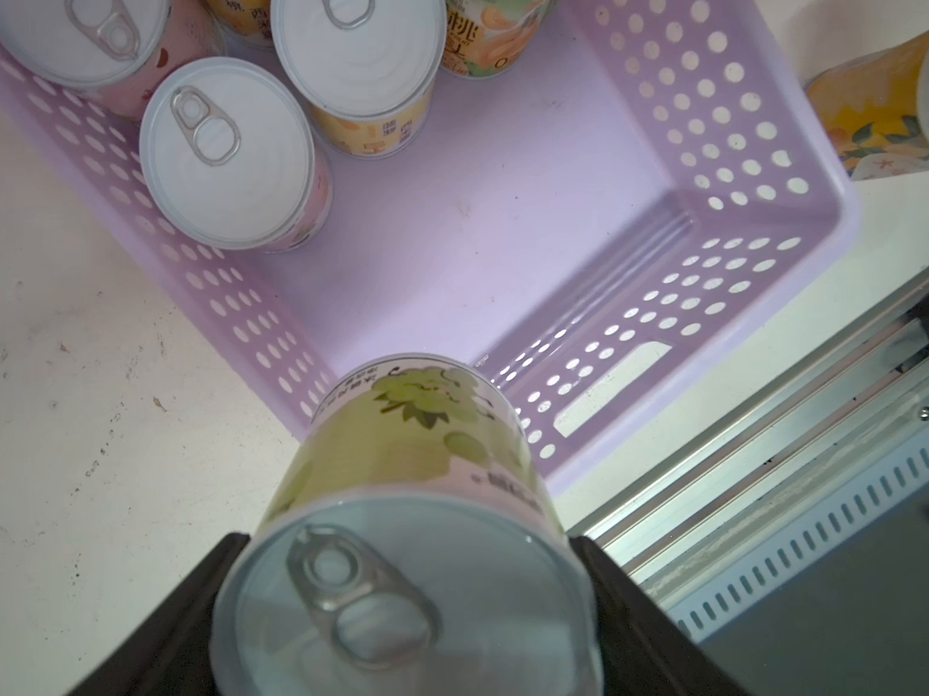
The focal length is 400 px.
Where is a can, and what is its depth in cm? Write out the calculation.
Position in the image: (237, 170)
Edges: (154, 200), (307, 122)
Size in the image = √((307 − 154)² + (200 − 122)²) = 172 px
Actual size ≈ 7.6 cm
Distance from the camera = focal length × actual size ÷ size in the image = 400 × 7.6 ÷ 172 = 17.7 cm
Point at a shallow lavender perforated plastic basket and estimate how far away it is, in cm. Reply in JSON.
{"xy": [615, 200], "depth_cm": 24.8}
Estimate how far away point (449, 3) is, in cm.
17.8
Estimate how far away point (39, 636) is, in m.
0.27
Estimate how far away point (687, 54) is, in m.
0.20
